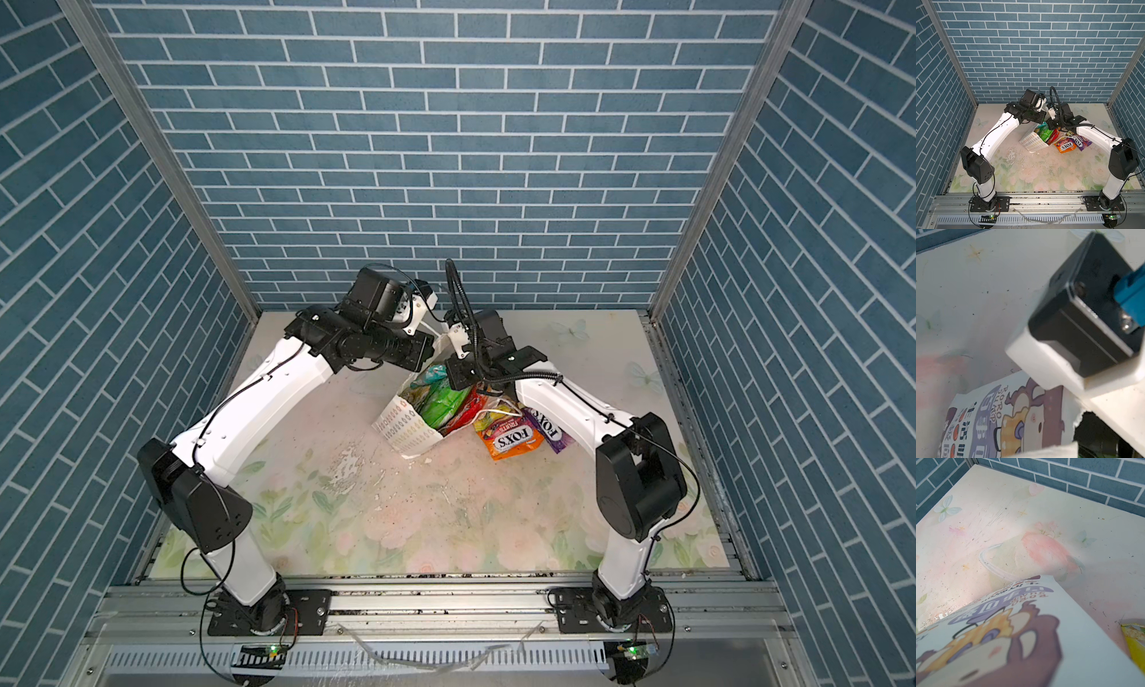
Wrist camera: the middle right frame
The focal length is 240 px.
Prompt: Find the depth of pixel (952, 279).
Response: 0.457 metres

Prompt: farther from camera: pixel (928, 435) than pixel (1131, 373)? Reply YES or NO.
Response: YES

Prompt: Is it more than 0.03 metres from the camera to pixel (1109, 294)? Reply YES or NO.
Response: YES

Prompt: What's the distance to pixel (1013, 353) from the camera position?
Response: 0.097 metres

Prompt: What's the distance to pixel (1056, 324) from the camera position?
Response: 0.075 metres

Prompt: Report the depth value at pixel (974, 329).
Response: 0.424 metres

